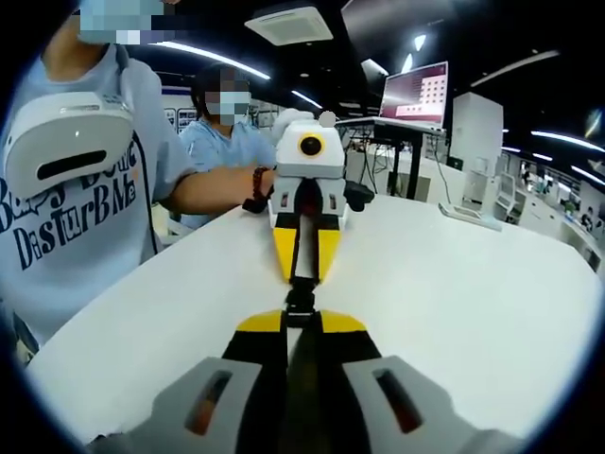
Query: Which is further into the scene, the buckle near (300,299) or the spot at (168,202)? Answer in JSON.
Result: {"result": "spot at (168,202)"}
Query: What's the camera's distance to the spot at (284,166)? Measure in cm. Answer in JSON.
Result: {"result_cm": 21.1}
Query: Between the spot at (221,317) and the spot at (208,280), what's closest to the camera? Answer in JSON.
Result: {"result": "spot at (221,317)"}
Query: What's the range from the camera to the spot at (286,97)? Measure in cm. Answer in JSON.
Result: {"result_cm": 473.4}
